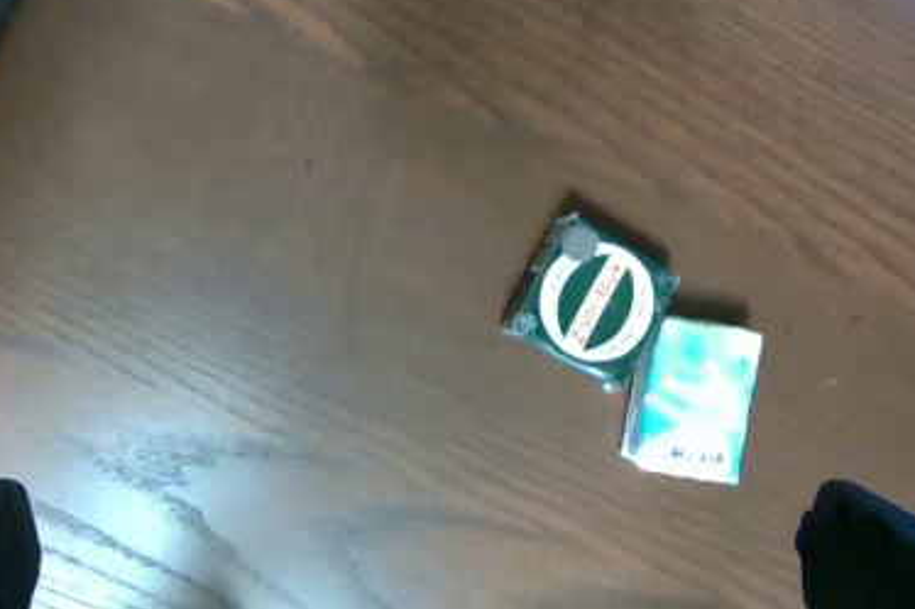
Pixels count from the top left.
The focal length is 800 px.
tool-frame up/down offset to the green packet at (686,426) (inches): down by 6.7
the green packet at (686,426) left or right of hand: right
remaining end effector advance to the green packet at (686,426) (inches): 9.1
